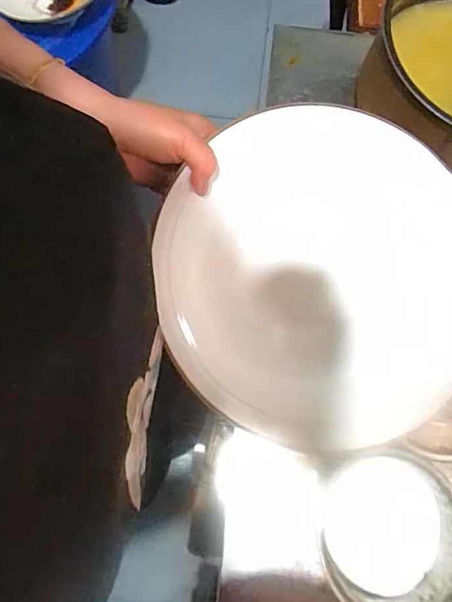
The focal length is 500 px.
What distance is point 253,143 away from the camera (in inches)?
14.84

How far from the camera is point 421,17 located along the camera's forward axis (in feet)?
1.596

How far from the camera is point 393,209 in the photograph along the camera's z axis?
1.286ft

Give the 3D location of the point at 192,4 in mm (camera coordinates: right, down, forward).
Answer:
(-113, -1015, 1493)

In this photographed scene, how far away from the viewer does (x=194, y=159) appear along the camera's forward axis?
0.350 metres

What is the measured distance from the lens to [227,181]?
38.7 centimetres

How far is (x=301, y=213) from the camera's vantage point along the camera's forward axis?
0.411 m

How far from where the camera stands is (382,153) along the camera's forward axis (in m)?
0.376

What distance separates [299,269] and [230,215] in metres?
0.074

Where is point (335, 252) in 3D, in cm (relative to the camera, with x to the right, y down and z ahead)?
(9.1, -4.6, 41.6)

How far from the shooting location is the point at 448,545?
448mm

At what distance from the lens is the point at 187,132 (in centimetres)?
34.0

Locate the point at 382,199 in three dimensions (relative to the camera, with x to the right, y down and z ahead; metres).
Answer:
(0.127, -0.087, 0.392)

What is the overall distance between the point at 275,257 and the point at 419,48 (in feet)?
1.050

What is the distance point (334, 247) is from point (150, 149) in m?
0.174

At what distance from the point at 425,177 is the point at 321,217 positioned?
88mm

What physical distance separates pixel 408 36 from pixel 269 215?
0.978 feet
